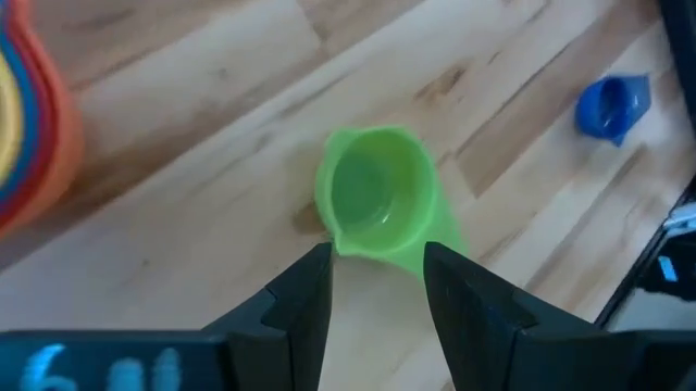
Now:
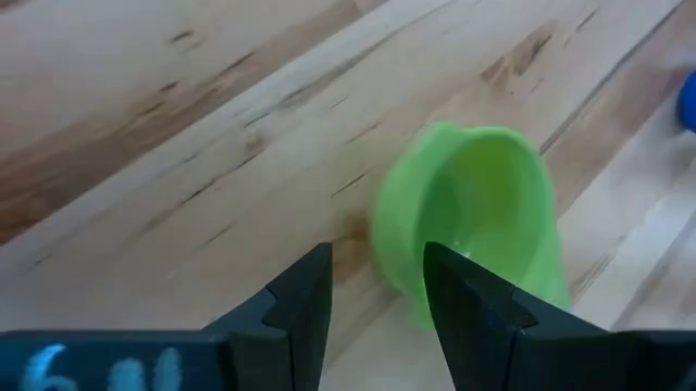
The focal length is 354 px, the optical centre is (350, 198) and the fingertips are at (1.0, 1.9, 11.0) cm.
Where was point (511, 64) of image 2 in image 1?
[438, 87]
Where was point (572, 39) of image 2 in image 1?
[484, 69]
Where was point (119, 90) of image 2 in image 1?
[185, 106]
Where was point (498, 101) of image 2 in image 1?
[429, 112]
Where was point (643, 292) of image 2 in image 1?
[556, 256]
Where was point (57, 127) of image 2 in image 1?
[154, 127]
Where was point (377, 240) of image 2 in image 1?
[319, 208]
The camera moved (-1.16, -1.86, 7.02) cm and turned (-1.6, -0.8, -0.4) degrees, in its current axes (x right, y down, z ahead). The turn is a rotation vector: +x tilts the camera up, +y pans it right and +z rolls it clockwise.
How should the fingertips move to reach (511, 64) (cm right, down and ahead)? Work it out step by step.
In image 1: (438, 87)
Lens distortion: small
With the camera's turn undone = (438, 87) rotated by (1.6, 0.8, 0.4) degrees = (445, 76)
Disparity in x = 445 − 511 = -66 px
Pixels from centre = 445 − 350 = 95 px
Depth = (focal length × move right − pixels from centre × move ahead) / disparity = (354 × (-1.16) − 95 × 7.02) / (-66) = (-410.64 − 666.9) / (-66) = -1077.54 / (-66) = 16.3 cm
Right of the camera ≈ 7.6 cm
Down from the camera ≈ -6.3 cm
Offset = (right, down, depth) − fingertips = (7.6, -6.3, 16.3) − (1.0, 1.9, 11.0) = (6.6, -8.2, 5.3) cm
Would closing now pinch that exact spot? no
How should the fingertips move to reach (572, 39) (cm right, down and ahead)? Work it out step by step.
In image 1: (484, 69)
Lens distortion: small
With the camera's turn undone = (484, 69) rotated by (1.6, 0.8, 0.4) degrees = (492, 58)
Disparity in x = 492 − 572 = -80 px
Pixels from centre = 492 − 350 = 142 px
Depth = (focal length × move right − pixels from centre × move ahead) / disparity = (354 × (-1.16) − 142 × 7.02) / (-80) = (-410.64 − 996.84) / (-80) = -1407.48 / (-80) = 17.6 cm
Right of the camera ≈ 11.2 cm
Down from the camera ≈ -8.1 cm
Offset = (right, down, depth) − fingertips = (11.2, -8.1, 17.6) − (1.0, 1.9, 11.0) = (10.2, -10.0, 6.6) cm
Would closing now pinch that exact spot? no
